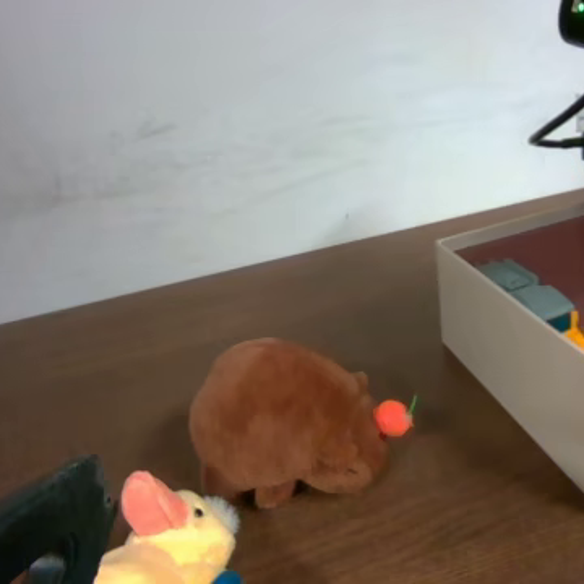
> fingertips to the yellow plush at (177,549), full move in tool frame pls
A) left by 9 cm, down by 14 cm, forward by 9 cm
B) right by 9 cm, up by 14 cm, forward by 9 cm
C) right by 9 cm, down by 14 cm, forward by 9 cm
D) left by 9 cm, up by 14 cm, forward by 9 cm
A
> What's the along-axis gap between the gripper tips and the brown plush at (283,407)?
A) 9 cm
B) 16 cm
B
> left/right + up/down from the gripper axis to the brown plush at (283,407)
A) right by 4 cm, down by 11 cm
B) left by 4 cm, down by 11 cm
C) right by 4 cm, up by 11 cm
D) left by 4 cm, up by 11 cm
B
